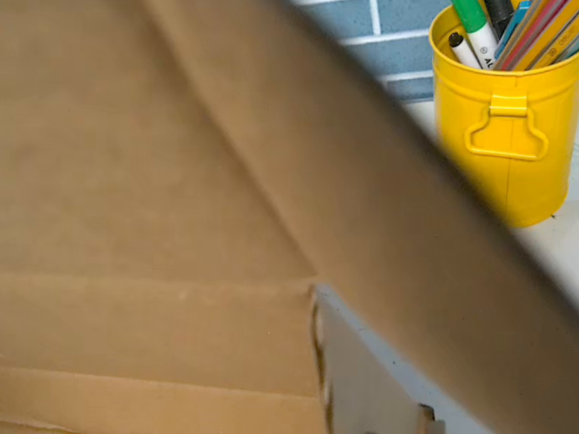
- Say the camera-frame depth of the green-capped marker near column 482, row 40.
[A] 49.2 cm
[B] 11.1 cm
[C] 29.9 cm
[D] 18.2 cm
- C
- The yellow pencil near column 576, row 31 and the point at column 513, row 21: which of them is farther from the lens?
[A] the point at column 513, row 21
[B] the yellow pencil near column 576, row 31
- A
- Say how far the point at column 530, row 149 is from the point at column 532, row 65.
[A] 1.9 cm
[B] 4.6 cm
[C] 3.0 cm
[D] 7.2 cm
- B
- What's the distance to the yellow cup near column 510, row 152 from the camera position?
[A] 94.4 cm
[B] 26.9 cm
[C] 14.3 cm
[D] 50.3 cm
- B
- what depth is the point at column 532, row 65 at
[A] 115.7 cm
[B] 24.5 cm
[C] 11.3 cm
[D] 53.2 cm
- B
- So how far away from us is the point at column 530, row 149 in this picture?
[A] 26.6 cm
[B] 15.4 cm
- A
